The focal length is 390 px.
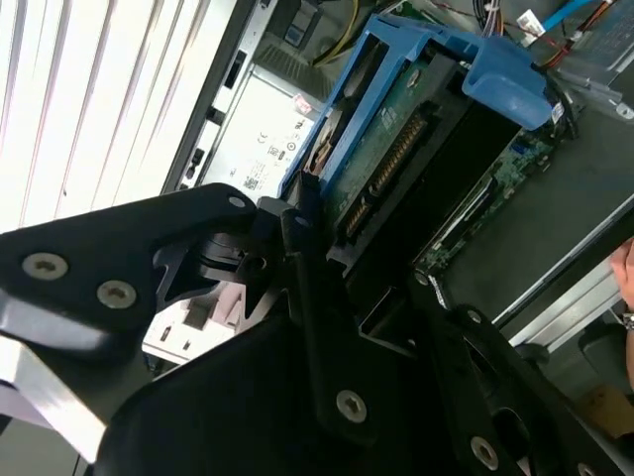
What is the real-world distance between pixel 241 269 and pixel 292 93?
0.683ft

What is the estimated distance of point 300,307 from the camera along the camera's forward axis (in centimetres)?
8.1

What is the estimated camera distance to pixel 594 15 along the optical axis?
0.329 meters

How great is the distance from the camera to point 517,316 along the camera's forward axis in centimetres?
37.9

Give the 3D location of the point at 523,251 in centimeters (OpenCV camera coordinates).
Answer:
(21.7, 1.6, 40.7)

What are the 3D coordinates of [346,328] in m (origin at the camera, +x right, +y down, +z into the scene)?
(0.006, 0.019, 0.080)

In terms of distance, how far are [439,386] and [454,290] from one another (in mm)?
444

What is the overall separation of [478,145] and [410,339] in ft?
0.178

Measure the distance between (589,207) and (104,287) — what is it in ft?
1.332

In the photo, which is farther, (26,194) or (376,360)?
(26,194)

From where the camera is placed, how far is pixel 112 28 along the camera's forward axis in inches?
15.97

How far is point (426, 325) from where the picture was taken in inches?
3.84

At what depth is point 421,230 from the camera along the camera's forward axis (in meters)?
0.116

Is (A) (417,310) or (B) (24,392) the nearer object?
(B) (24,392)

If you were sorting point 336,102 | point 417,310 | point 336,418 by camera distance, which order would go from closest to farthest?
point 336,418, point 417,310, point 336,102

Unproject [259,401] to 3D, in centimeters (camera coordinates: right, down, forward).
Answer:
(-0.9, 2.8, 6.6)

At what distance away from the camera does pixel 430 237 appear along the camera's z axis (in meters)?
0.117

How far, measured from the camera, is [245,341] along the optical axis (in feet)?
0.246

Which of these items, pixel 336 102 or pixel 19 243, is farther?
pixel 336 102

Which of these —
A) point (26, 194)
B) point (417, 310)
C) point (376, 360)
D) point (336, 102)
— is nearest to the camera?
point (376, 360)

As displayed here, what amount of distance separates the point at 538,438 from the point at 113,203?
54.0 centimetres

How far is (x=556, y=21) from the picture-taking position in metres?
0.336

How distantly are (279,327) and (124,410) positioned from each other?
0.033 meters
